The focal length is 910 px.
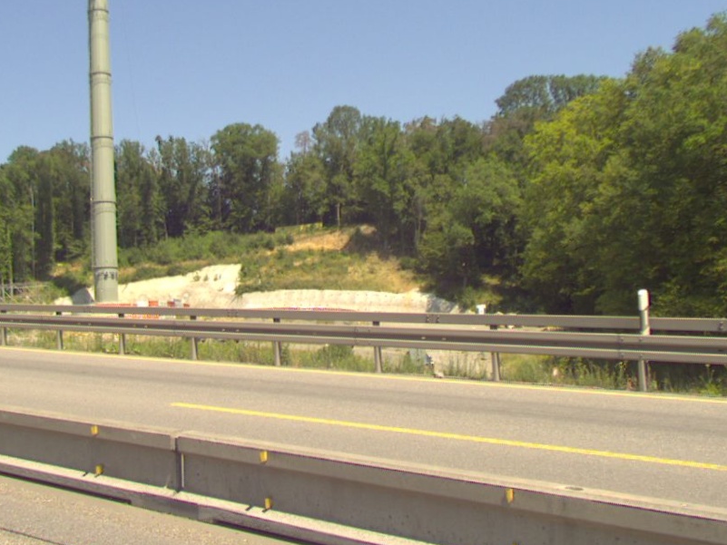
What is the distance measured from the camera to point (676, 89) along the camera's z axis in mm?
59076

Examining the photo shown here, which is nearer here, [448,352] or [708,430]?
[708,430]

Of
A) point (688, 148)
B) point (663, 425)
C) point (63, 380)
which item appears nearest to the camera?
point (663, 425)

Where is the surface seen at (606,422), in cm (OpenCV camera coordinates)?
(235, 143, 936)

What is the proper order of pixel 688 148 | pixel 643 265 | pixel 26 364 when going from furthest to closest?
pixel 643 265 → pixel 688 148 → pixel 26 364

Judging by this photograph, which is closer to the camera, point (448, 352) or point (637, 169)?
point (448, 352)

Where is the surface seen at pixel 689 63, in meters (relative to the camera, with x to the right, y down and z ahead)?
(19.23, -12.24, 57.52)

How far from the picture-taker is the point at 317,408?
33.6 feet

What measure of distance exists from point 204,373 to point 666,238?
60.2m

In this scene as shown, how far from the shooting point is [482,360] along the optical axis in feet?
47.1

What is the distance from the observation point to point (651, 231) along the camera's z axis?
200 ft

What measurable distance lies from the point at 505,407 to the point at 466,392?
1.48 m

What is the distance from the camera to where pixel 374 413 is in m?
9.97

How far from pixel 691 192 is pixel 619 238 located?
30.7 feet

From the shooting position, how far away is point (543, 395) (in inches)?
450

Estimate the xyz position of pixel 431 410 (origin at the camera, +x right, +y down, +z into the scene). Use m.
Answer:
(0.71, 1.47, 10.11)

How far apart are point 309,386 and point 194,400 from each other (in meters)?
1.83

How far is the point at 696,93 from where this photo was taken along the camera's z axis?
184 ft

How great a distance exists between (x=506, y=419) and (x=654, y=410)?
70.1 inches

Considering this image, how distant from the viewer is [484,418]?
962cm

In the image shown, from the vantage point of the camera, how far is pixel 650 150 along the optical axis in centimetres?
6332

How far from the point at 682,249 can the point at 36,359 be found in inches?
1935

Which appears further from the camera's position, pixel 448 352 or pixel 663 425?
pixel 448 352
